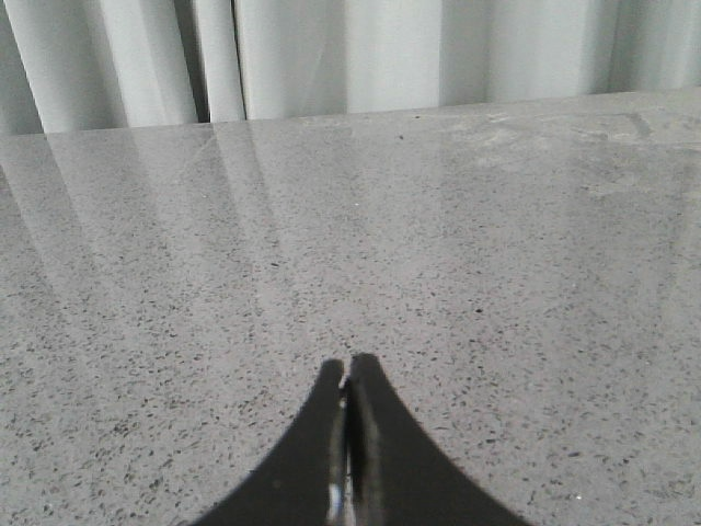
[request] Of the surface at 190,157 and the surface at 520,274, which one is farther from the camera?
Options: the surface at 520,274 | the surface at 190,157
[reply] the surface at 190,157
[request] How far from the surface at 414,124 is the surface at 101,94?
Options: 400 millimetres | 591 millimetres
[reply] 400 millimetres
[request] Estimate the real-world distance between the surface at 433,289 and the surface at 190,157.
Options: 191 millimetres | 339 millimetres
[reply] 339 millimetres
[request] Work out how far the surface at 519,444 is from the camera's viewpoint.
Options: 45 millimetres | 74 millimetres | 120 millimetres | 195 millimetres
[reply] 195 millimetres
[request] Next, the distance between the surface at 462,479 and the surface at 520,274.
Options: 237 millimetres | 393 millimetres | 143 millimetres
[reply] 237 millimetres
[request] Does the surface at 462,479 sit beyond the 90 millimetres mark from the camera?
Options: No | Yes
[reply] No
